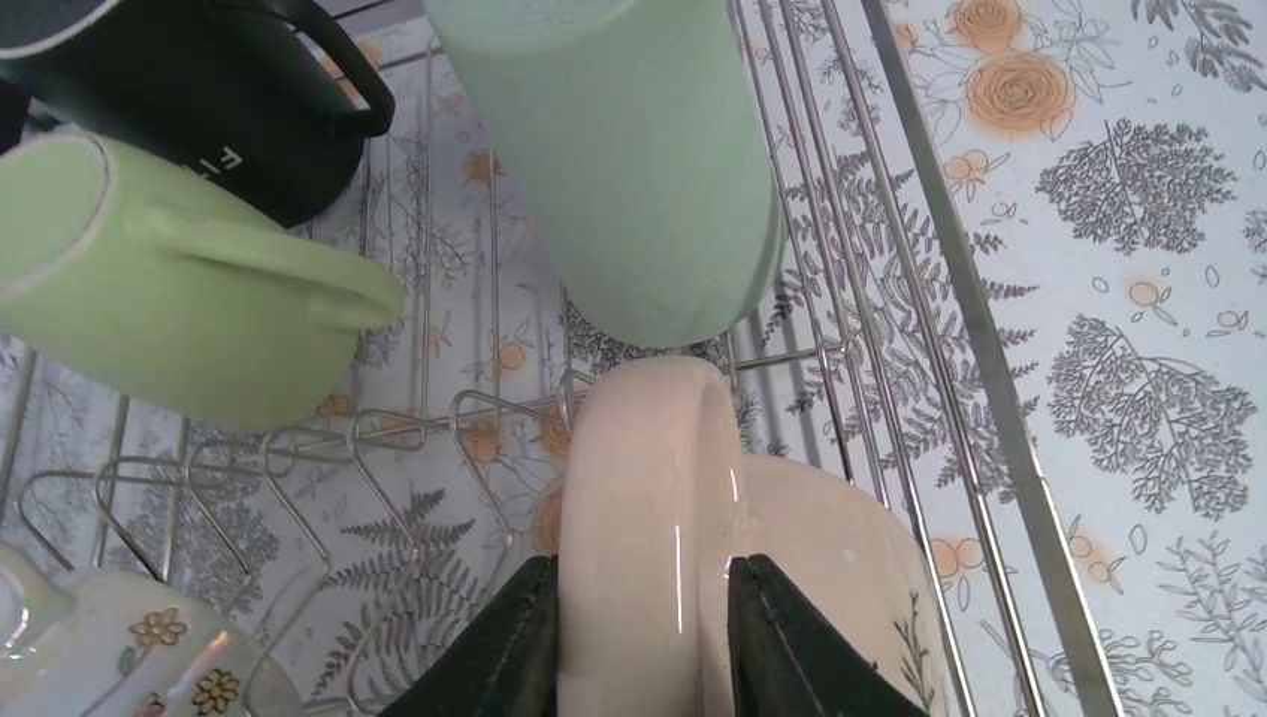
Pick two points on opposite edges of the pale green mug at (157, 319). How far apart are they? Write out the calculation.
True size ~ 7.5 cm
Edge pixels: (122, 392), (222, 190)
Size in the image = sqrt((222 - 122)**2 + (392 - 190)**2) = 225 px
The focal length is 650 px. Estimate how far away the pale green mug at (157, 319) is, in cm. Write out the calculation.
Depth = focal length * true size / size in the image = 650 * 7.5 / 225 = 21.7 cm
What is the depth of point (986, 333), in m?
0.240
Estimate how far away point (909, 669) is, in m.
0.115
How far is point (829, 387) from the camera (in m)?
0.246
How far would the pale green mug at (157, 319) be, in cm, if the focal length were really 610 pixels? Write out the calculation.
Depth = focal length * true size / size in the image = 610 * 7.5 / 225 = 20.3 cm
